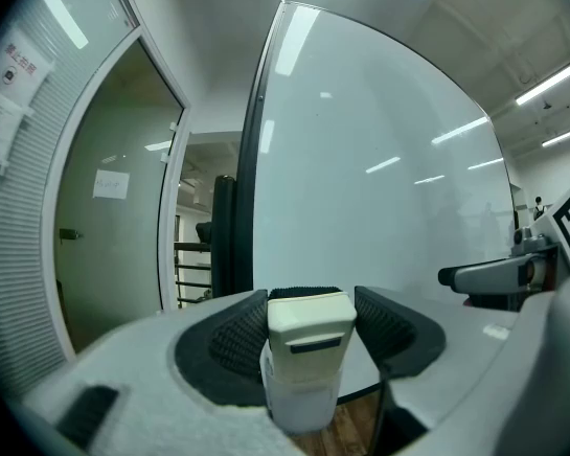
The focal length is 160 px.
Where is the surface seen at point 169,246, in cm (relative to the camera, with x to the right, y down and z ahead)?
(-102.8, 17.5, 128.1)

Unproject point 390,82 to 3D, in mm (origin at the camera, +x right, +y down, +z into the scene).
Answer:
(204, -295, 197)

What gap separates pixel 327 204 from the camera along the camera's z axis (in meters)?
0.171

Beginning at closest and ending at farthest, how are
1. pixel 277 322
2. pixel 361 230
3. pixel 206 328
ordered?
pixel 206 328 < pixel 277 322 < pixel 361 230

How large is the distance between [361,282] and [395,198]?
125 millimetres

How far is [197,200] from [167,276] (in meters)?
2.763

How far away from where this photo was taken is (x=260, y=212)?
6.40 inches

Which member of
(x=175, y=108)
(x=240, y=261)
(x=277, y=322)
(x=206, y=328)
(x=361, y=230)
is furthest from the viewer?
(x=175, y=108)

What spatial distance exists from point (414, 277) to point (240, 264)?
0.778 feet

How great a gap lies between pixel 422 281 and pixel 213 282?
0.280m

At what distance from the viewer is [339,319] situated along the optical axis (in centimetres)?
7.5

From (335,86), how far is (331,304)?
283mm

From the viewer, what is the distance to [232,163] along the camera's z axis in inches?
130.14

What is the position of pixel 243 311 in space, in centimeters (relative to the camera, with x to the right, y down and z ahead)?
(-2.0, 3.8, 6.9)

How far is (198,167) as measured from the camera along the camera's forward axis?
3.302m

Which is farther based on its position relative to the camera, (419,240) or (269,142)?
(419,240)

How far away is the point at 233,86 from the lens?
143.9 centimetres

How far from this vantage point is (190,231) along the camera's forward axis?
3.750 metres

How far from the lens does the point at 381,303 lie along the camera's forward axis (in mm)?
65

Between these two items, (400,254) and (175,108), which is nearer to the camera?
(400,254)

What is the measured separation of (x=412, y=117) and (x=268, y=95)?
0.267 m

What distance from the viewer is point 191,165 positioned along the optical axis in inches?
129.42

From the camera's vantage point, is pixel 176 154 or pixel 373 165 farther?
pixel 176 154
